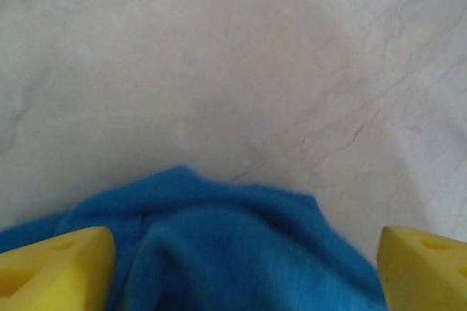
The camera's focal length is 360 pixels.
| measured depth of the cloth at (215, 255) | 9 cm |
